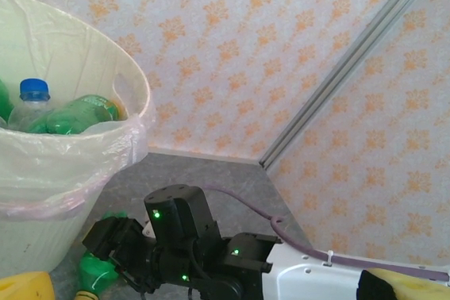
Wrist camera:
1. How far to the side of the end effector does the bin at pixel (5, 217) lie in millimetres?
left by 179 mm
2. would 300 mm of forward travel leave the gripper short of the bin at pixel (5, 217)
Write 1 for yes and 0 for no.
0
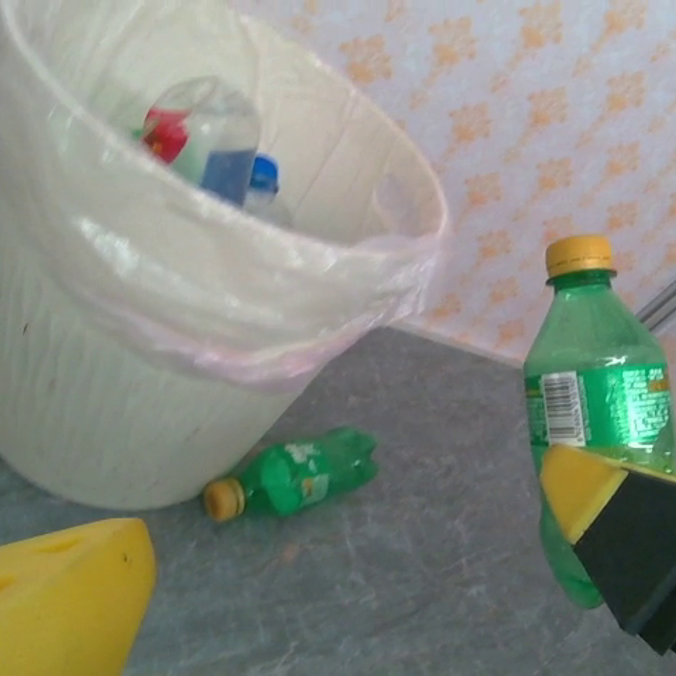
3. How far to the side of the end effector does the cream bin at pixel (97, 409) lie in millimetres?
left by 192 mm
4. would 300 mm of forward travel leave the gripper short of the cream bin at pixel (97, 409)
Write 1 for yes and 0 for no.
0
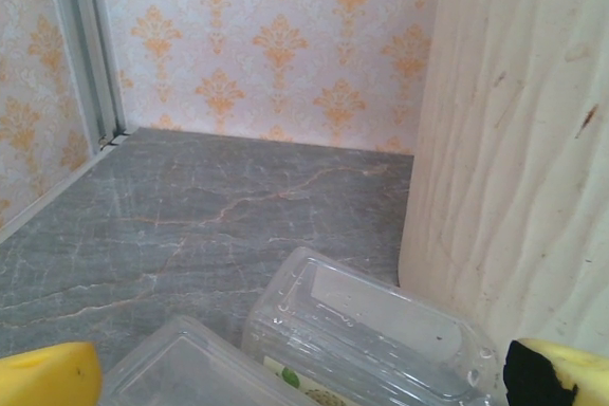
5. How far to the side of the end effector does the bin at pixel (530, 166) lie in millimetres?
right by 85 mm
6. would 40 mm of forward travel leave the gripper short of the bin at pixel (530, 166)
Write 1 for yes and 0 for no.
1
